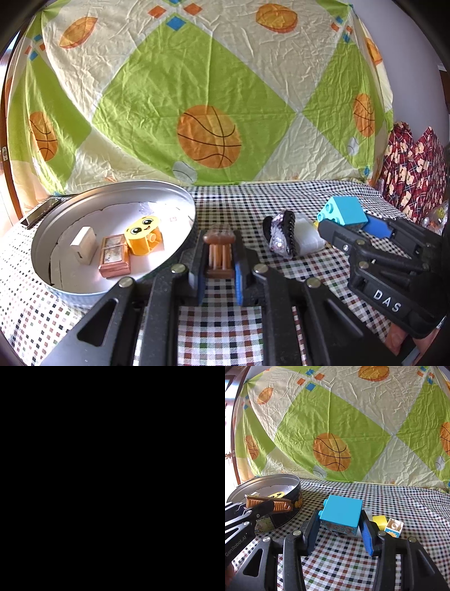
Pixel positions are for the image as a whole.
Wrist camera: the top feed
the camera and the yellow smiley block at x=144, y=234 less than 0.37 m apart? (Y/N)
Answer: Y
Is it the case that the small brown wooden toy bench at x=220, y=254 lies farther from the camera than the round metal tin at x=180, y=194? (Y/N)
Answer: N
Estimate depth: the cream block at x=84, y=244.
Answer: around 17.4 cm
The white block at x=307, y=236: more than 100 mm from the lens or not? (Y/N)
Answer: Y
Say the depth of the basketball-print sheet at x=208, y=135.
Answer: around 39.1 cm
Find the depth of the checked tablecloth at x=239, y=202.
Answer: around 38.2 cm
